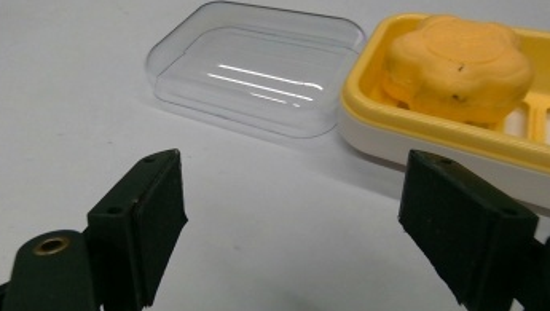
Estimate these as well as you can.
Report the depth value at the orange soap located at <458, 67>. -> approximately 6.0 inches
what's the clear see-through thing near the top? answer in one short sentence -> it's a clear plastic lid or shallow tray.
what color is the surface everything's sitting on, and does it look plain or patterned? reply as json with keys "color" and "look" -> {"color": "white", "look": "plain"}
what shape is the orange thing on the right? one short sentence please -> it's shaped like a flower with rounded petals.
